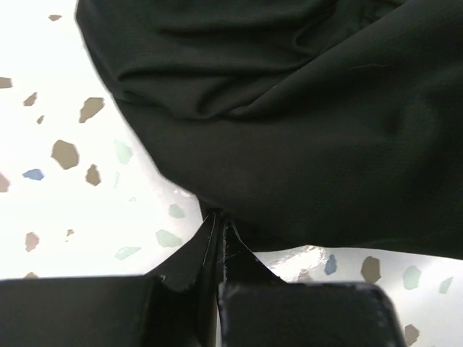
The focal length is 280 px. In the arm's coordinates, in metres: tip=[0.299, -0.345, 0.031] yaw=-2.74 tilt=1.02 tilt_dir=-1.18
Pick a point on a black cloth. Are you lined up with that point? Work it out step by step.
Black cloth: pixel (307, 116)
Going straight down, the gripper lands at: (221, 222)
Offset right in the picture: about 0.041 m
Offset up in the picture: about 0.051 m
Picture right, in the arm's axes = (cos(yaw), sin(yaw)) = (cos(-2.74), sin(-2.74)) = (-0.920, -0.391)
Picture up, in the arm's axes = (-sin(yaw), cos(yaw)) = (0.391, -0.920)
Move = offset right * picture right + offset up * picture up = 0.041 * (-0.920, -0.391) + 0.051 * (0.391, -0.920) = (-0.018, -0.063) m
Target = tip + move = (0.299, -0.345) + (-0.018, -0.063) = (0.281, -0.408) m
Length of the move = sqrt((-0.018)^2 + (-0.063)^2) = 0.066 m
Lined up (within 0.02 m)? 0.066 >= 0.02, so no
